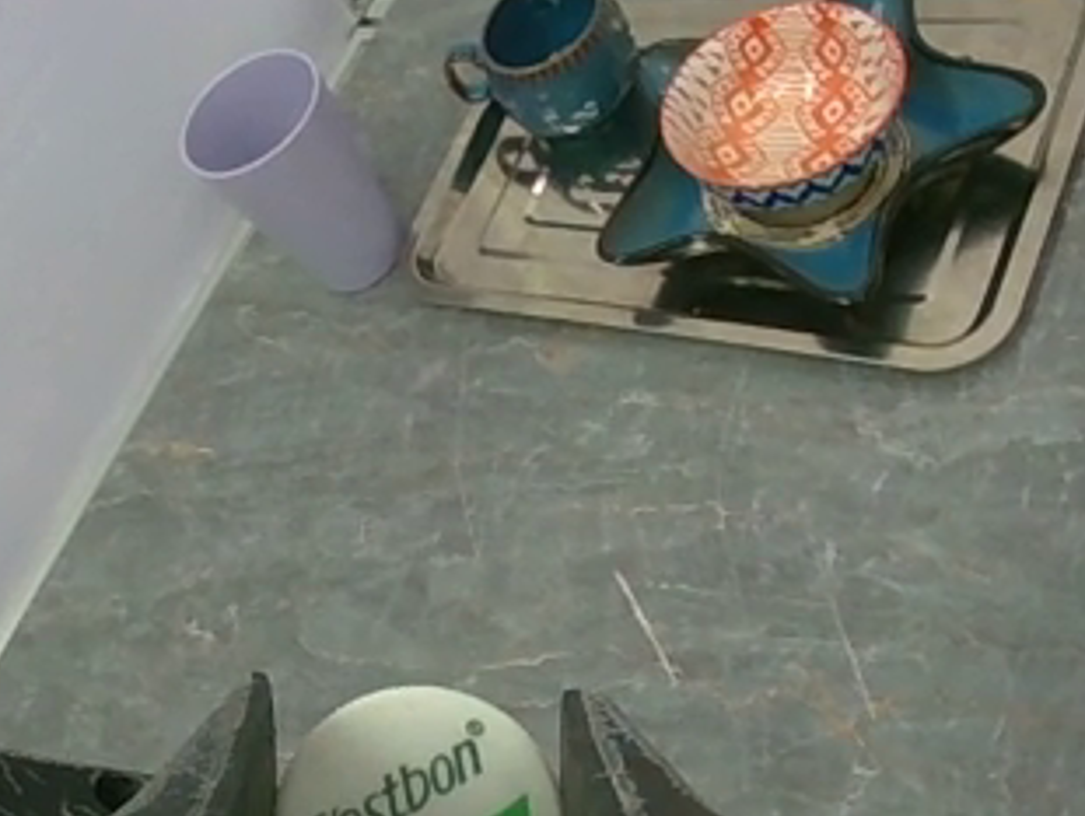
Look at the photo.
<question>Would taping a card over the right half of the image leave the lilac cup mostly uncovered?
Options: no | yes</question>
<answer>yes</answer>
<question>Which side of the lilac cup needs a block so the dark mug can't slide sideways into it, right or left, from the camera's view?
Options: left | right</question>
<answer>right</answer>
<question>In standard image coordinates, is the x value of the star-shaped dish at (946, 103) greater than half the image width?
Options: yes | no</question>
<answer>yes</answer>
